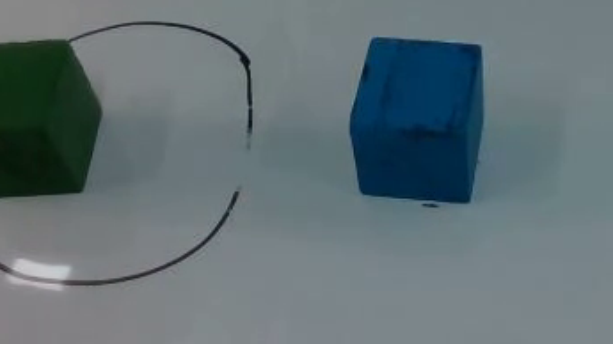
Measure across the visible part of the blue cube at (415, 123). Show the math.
Physical size ~ 6.7 cm
Edge pixels: (411, 199), (421, 42)
Apparent size = sqrt((421 - 411)**2 + (199 - 42)**2) = 157 px
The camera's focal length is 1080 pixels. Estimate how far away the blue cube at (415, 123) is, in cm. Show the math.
Distance = focal length * physical size / apparent size = 1080 * 6.7 / 157 = 46.1 cm
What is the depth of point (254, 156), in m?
0.489
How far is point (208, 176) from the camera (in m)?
0.483
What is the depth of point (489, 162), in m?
0.477
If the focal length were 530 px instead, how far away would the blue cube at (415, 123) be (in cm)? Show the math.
Distance = focal length * physical size / apparent size = 530 * 6.7 / 157 = 22.6 cm
